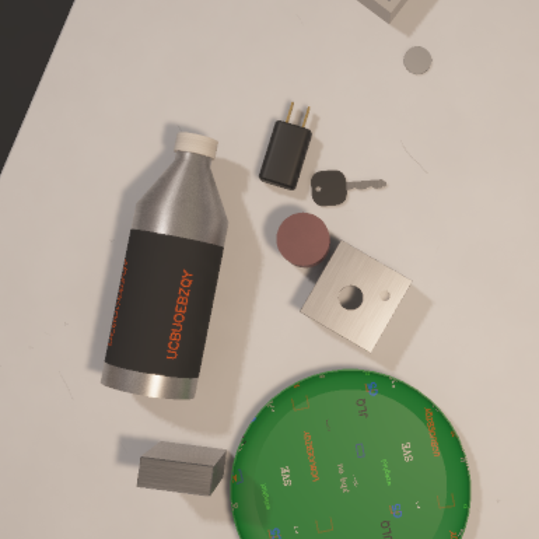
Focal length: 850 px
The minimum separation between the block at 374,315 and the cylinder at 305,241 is 0.004 m.
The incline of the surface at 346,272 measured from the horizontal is 0°.
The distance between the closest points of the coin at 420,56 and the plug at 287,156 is 0.079 m.
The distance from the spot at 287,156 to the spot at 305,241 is 0.069 m.
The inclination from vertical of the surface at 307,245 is 90°.
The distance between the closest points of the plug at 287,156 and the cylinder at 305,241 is 0.021 m.
